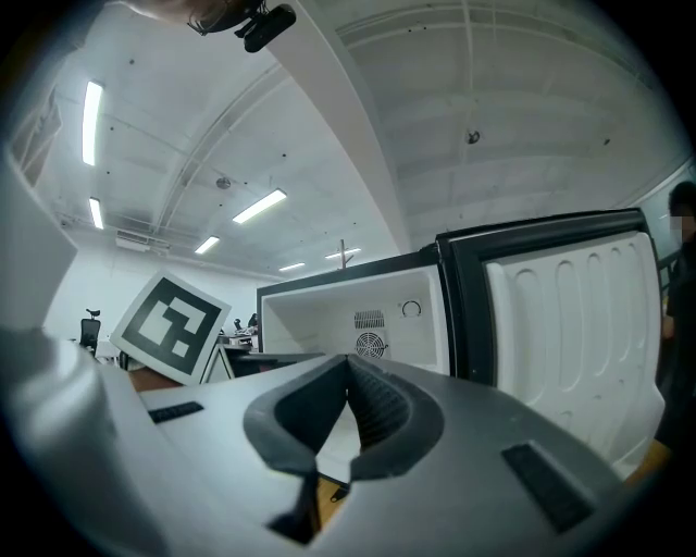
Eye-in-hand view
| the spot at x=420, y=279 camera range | 0.2 metres |
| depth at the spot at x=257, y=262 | 5.9 metres |
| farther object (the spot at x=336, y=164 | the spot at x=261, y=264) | the spot at x=261, y=264 |
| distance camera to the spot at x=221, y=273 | 4.9 metres |
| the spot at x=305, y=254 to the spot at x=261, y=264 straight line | 1.9 metres |
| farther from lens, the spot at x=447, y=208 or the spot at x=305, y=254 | the spot at x=305, y=254 |
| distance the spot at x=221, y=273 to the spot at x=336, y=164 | 5.2 metres |
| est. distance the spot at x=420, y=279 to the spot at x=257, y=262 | 6.7 metres |
